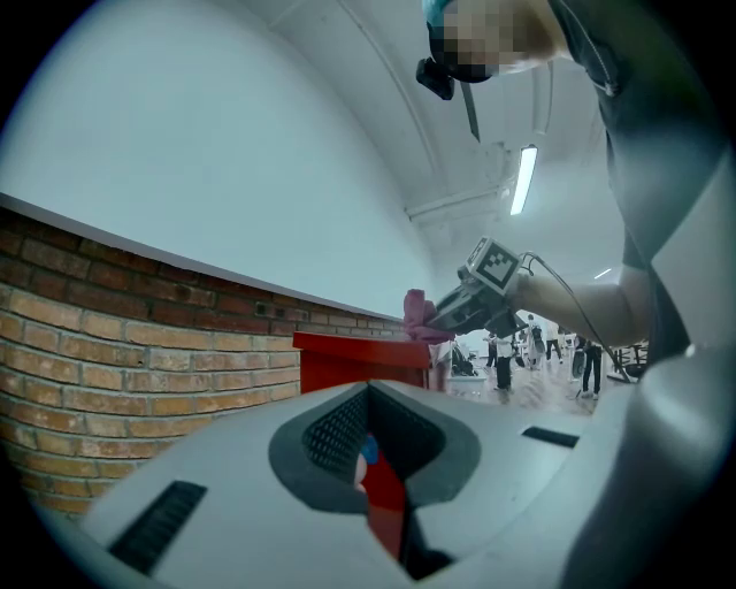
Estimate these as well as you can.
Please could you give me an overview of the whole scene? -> A wide-angle view looks out over a gripper in a bright indoor space with a brick and white wall on the left. A person in a dark short-sleeved top leans in from the right, with a handheld device holding a pink cloth near a red surface. Several other people are standing in the background.
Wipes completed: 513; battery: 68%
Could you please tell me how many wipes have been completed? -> 513 wipes
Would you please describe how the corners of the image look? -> The corners are dark, as the wide fisheye view fades to black around its edges.
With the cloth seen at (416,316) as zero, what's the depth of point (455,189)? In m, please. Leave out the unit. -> 1.753
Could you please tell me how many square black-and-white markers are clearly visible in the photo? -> One marker
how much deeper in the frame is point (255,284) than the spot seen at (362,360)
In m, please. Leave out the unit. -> 0.277
